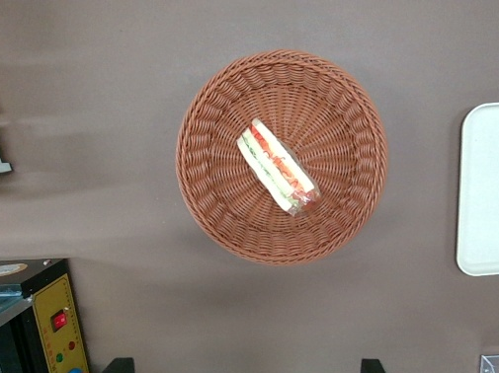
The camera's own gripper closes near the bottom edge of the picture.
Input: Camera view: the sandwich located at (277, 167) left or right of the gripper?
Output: Right
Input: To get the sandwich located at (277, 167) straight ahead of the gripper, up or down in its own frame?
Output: Up
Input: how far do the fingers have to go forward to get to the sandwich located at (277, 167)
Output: Roughly 35.0 centimeters
